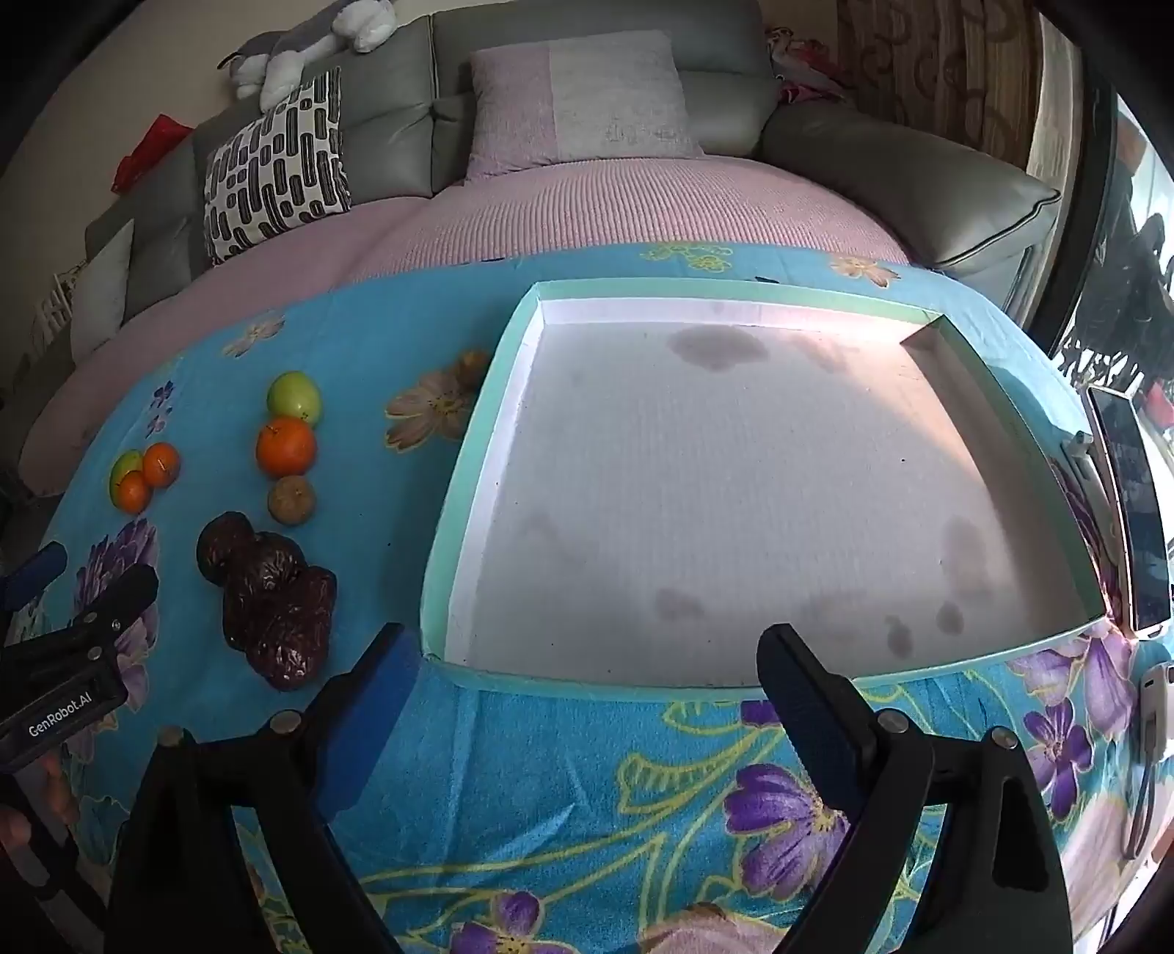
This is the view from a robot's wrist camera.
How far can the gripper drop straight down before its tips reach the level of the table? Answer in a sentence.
I'd estimate 3.3cm.

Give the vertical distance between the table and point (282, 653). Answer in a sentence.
Its height is 2.9cm.

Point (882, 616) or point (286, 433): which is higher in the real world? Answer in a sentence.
Point (286, 433) is higher.

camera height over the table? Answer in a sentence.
The camera is at 15.8cm.

